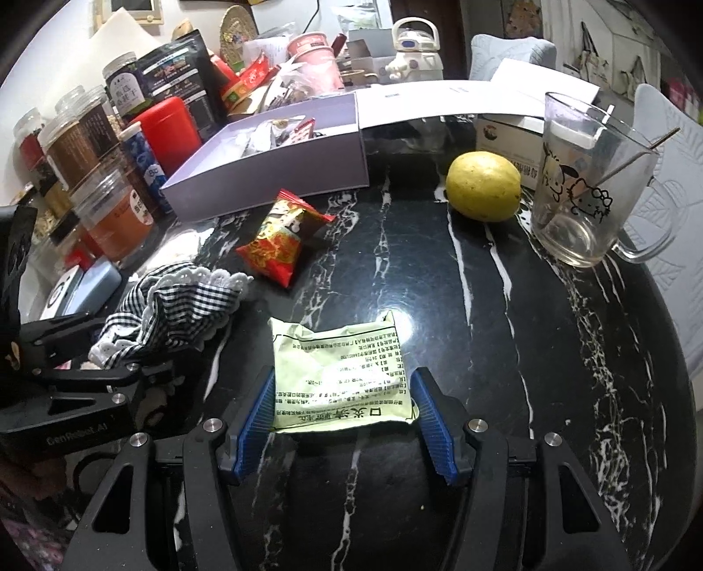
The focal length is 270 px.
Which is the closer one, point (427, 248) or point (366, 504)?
point (366, 504)

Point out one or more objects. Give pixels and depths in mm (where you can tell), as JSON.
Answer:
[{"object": "lemon", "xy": [483, 187], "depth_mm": 153}, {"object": "packet", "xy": [343, 378], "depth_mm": 113}, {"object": "cloth", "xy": [176, 308], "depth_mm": 137}, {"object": "glass mug", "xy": [589, 185]}, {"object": "table", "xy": [549, 352], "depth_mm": 119}, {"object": "box", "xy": [273, 176], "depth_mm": 231}]

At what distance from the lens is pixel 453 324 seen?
0.470ft

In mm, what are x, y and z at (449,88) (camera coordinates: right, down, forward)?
(129, -262, 241)

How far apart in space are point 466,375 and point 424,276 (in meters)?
0.069

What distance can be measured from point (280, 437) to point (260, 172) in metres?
0.222

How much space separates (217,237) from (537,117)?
329mm

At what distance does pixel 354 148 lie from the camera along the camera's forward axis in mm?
209

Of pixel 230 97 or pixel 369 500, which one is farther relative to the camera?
pixel 230 97

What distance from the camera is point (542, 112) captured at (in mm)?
163

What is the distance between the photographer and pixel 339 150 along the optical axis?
211 mm

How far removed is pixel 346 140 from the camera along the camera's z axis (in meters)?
0.203

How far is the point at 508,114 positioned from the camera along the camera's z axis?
6.47 inches

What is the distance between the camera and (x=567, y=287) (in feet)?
0.460

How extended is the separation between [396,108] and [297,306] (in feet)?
0.682

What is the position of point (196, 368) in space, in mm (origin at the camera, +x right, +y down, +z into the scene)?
(-95, 44, 150)

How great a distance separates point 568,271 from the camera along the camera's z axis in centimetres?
14.7

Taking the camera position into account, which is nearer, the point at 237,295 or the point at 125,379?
the point at 125,379
